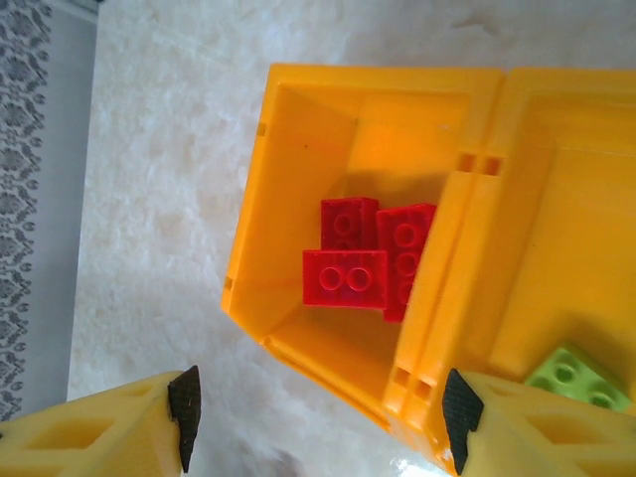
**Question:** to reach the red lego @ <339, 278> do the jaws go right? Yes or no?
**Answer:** yes

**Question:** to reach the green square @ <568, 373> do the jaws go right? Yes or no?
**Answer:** yes

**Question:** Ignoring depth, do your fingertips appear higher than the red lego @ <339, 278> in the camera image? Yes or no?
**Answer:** no

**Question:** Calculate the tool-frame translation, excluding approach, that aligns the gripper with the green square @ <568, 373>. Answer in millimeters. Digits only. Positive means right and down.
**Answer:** (110, 54)

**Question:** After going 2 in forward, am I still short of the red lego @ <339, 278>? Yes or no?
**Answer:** yes

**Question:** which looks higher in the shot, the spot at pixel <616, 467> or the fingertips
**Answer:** the fingertips

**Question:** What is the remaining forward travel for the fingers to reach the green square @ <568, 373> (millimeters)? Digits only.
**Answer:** 60

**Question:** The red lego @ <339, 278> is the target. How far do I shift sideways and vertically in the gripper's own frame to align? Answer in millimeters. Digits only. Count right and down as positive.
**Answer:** (12, 42)

